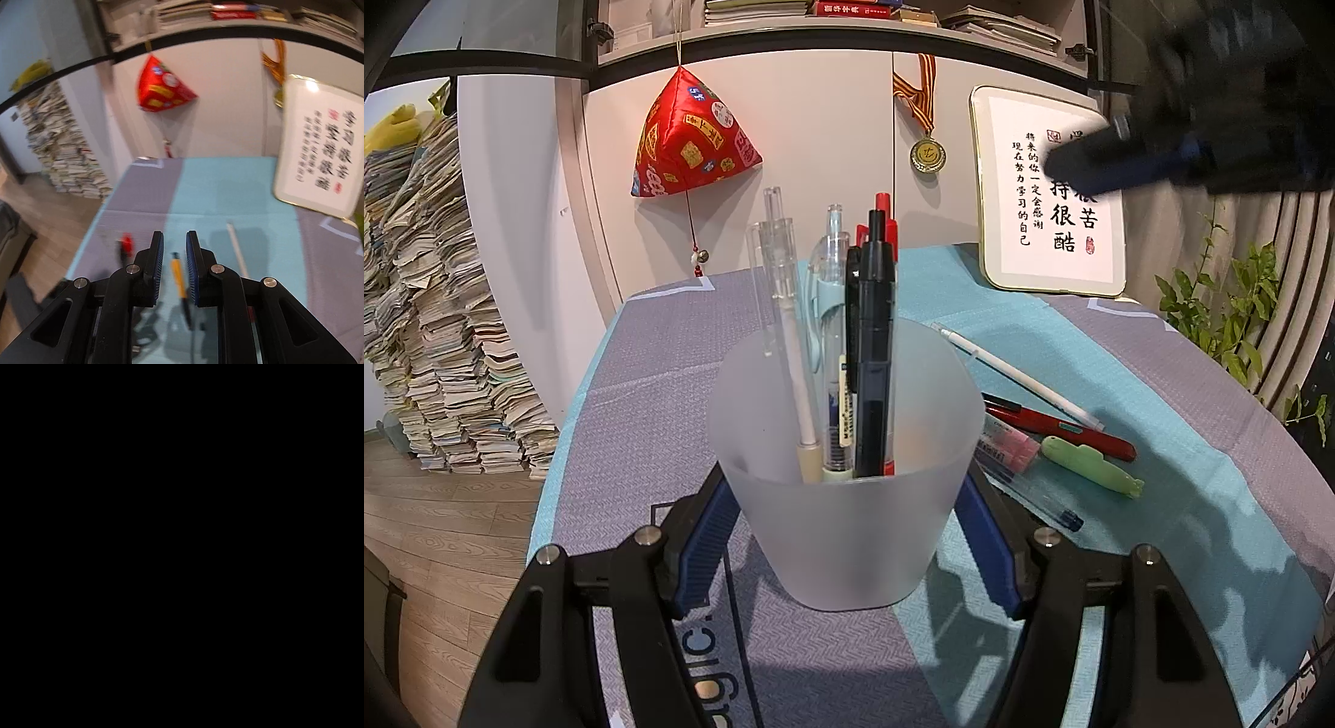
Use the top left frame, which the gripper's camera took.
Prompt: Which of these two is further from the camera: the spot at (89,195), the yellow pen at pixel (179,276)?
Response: The spot at (89,195).

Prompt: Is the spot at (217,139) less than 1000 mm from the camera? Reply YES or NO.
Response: YES.

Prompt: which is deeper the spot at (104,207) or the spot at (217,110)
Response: The spot at (217,110).

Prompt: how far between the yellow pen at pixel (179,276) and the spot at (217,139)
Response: 518 mm.

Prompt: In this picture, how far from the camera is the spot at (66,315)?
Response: 43 mm.

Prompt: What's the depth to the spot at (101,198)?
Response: 1200 mm.

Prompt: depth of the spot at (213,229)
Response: 293 mm.

